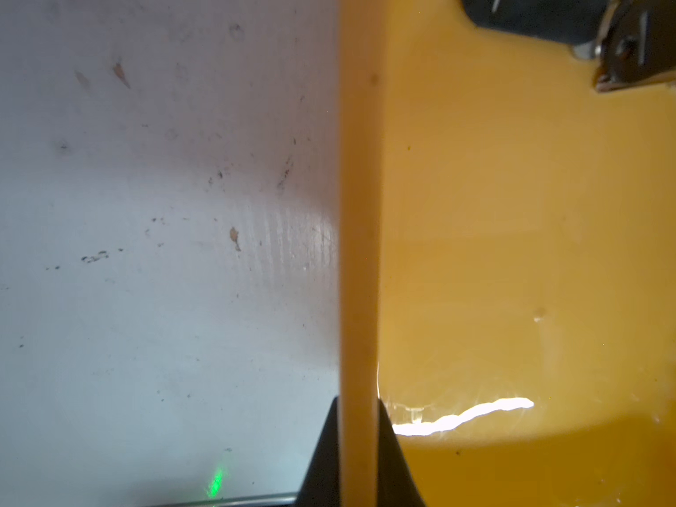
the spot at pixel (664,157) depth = 0.098m
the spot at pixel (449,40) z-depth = 0.083m
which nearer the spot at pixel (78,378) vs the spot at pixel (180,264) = the spot at pixel (180,264)
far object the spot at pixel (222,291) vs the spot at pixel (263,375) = the spot at pixel (263,375)
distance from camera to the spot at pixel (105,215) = 0.124m
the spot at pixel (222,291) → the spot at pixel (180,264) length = 0.022m
